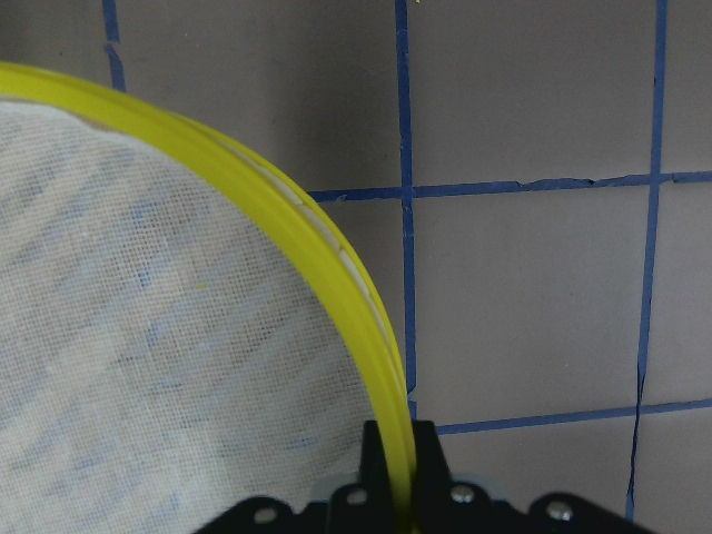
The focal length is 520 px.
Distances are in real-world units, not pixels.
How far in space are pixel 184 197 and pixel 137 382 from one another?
61 millimetres

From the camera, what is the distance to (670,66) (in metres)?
0.47

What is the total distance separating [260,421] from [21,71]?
0.365ft

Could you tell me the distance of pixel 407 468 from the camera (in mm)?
127

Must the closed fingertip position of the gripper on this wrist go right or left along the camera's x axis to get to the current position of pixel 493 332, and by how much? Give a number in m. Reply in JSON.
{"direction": "right", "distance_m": 0.119}

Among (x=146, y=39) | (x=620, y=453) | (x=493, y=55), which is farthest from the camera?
(x=620, y=453)

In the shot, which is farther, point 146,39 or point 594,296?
point 594,296

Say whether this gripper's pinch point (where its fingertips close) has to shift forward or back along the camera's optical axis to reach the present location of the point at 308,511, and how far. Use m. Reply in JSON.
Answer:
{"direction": "back", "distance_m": 0.046}

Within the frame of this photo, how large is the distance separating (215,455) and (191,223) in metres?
0.07

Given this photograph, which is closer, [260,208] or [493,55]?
[260,208]

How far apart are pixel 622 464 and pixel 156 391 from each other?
1.790 ft

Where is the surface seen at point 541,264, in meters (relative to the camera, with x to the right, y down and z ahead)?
(0.174, -0.003, 0.493)

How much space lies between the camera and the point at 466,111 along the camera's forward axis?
458 millimetres

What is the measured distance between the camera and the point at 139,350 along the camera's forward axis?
158 millimetres

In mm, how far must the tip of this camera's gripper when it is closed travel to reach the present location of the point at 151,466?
78

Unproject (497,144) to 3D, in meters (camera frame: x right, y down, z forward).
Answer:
(0.126, -0.111, 0.466)

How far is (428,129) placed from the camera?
0.46 m

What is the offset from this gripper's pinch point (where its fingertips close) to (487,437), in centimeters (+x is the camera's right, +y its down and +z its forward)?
(12.0, 11.6, 36.6)

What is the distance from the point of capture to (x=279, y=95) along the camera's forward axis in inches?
17.32

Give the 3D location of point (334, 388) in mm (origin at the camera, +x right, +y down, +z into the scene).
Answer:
(-7, 36, 154)

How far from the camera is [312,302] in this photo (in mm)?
149

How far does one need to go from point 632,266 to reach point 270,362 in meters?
0.45

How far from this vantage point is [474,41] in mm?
447

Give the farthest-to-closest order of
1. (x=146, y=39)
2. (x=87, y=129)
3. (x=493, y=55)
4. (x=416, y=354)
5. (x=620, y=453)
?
(x=620, y=453) → (x=416, y=354) → (x=493, y=55) → (x=146, y=39) → (x=87, y=129)

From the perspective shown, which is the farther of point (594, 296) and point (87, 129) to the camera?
point (594, 296)

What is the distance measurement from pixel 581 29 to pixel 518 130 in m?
0.10

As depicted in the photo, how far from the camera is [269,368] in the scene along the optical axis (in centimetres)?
15.7
